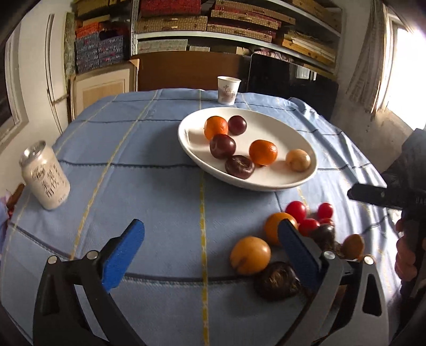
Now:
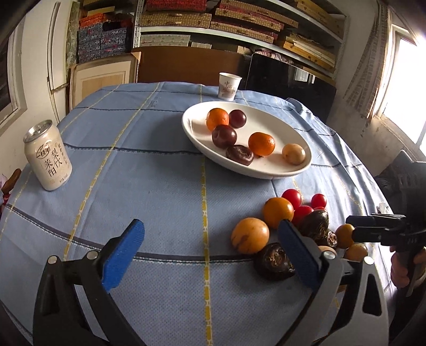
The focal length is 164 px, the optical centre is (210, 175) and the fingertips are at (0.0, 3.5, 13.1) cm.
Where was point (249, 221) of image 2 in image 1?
[249, 242]
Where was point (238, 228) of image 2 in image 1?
[237, 249]
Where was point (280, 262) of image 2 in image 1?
[281, 283]
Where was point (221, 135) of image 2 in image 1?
[219, 146]
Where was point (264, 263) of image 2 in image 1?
[264, 285]
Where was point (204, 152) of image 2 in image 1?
[201, 166]
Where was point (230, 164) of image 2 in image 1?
[229, 179]
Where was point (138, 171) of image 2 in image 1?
[135, 188]
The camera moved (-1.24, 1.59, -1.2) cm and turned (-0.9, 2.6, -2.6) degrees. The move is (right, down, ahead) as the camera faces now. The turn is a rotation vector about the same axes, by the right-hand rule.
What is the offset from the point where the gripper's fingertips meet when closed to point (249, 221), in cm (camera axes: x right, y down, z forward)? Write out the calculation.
Same point in image 1: (249, 242)
Lens distortion: too large to triangulate
Estimated depth ~ 15.9 cm
Right of the camera ~ 4.0 cm
Down from the camera ~ 4.7 cm
Offset = (right, down, depth) - fingertips = (4.0, 4.7, 15.9) - (0.0, 3.5, 13.1) = (4.0, 1.2, 2.8) cm
Between the fingers? no
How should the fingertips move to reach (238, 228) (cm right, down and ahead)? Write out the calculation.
Same point in image 1: (237, 249)
Lens distortion: too large to triangulate
Estimated depth ~ 15.7 cm
Right of the camera ~ 2.8 cm
Down from the camera ~ 5.3 cm
Offset = (right, down, depth) - fingertips = (2.8, 5.3, 15.7) - (0.0, 3.5, 13.1) = (2.8, 1.8, 2.6) cm
Between the fingers? no
